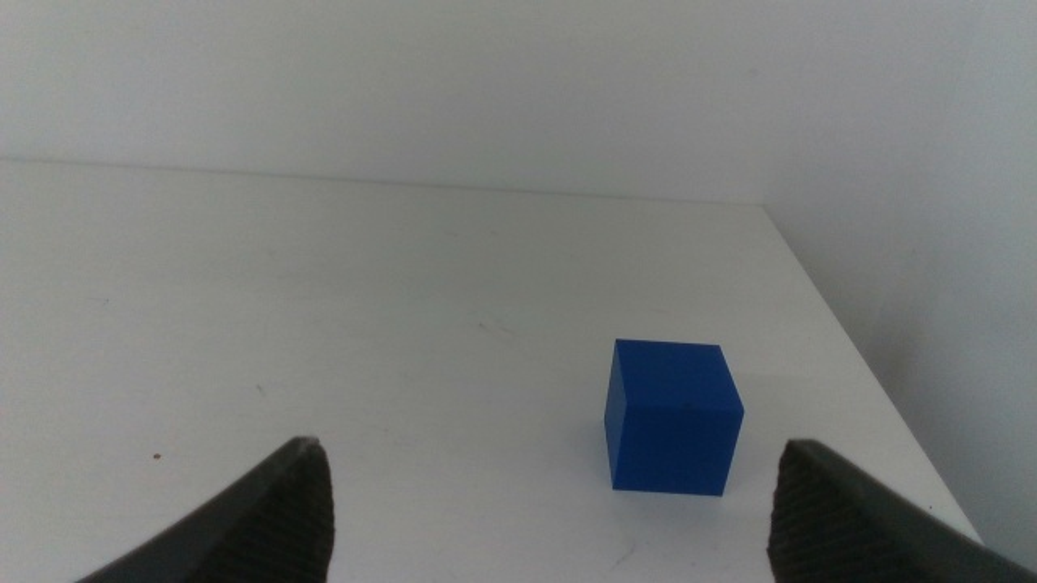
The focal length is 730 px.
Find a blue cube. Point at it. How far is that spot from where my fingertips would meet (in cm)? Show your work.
Where the fingertips would meet: pixel (559, 485), depth ≈ 11.9 cm
Blue cube: pixel (674, 412), depth ≈ 31.4 cm
Forward = object depth - fingertip depth = 31.4 - 11.9 = 19.5 cm
Right of the fingertips ≈ 6.0 cm
Down from the fingertips ≈ 2.1 cm
Total distance = √(forward² + right² + down²) = √(19.5² + 6.0² + 2.1²) = 20.5 cm
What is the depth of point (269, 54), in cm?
60.1
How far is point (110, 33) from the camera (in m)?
0.596
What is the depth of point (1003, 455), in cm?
50.4
